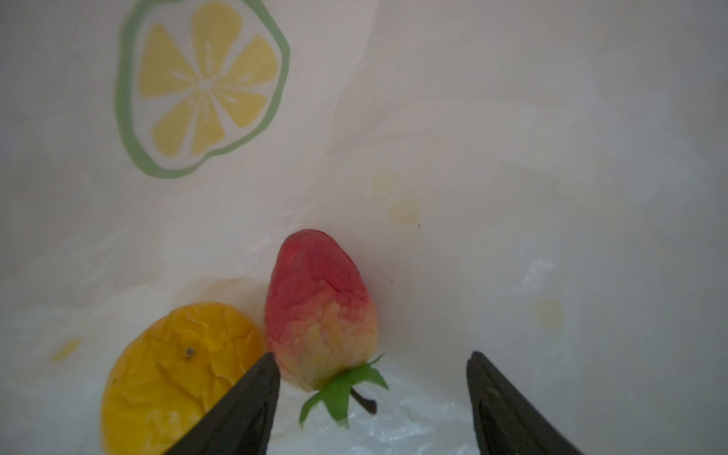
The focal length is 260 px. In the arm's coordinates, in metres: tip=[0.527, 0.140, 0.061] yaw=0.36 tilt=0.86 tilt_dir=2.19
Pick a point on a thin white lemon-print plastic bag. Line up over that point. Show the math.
Thin white lemon-print plastic bag: pixel (499, 144)
Going straight down, the gripper lands at: (394, 352)
Offset right in the image ≈ 0.068 m
Offset up in the image ≈ 0.106 m
Image right, in the arm's axes = (cos(yaw), sin(yaw)) = (cos(0.36), sin(0.36)) = (0.936, 0.352)
Image up, in the arm's axes = (-sin(yaw), cos(yaw)) = (-0.352, 0.936)
Move = offset right · image right + offset up · image up = 0.068 · (0.936, 0.352) + 0.106 · (-0.352, 0.936) = (0.026, 0.123) m
New position = tip + move = (0.527, 0.140) + (0.026, 0.123) = (0.553, 0.263) m
Length of the move = √(0.026² + 0.123²) = 0.126 m
Lined up already (within 0.02 m)? 0.126 ≥ 0.02, so no
